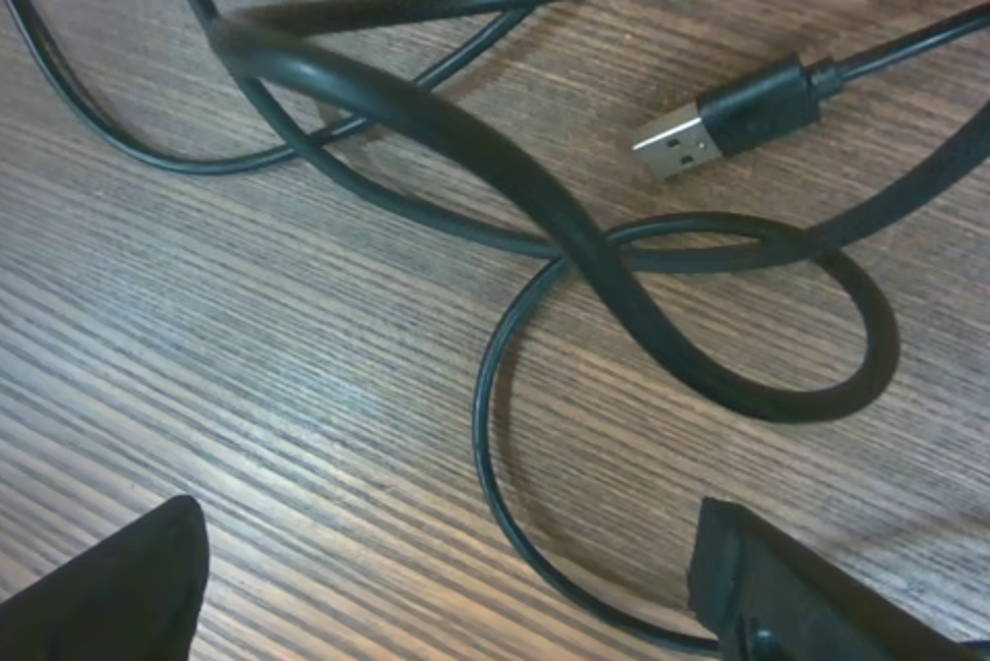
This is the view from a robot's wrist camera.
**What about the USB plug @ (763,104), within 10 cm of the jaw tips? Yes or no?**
Yes.

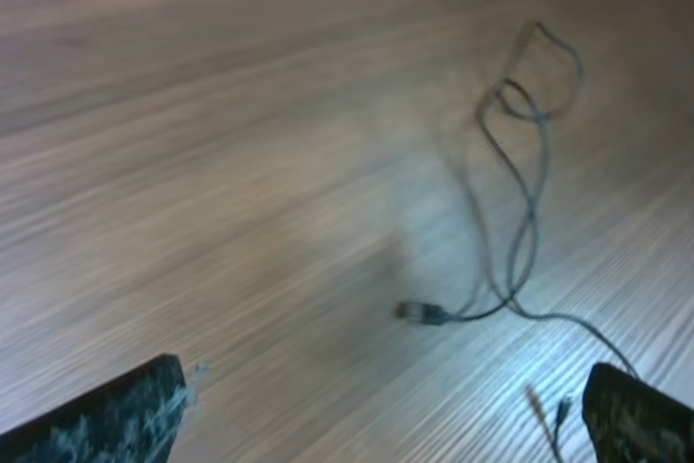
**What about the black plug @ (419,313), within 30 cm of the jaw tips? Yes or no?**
Yes.

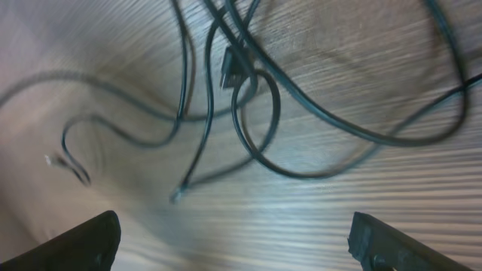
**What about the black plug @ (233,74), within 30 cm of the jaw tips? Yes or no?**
Yes.

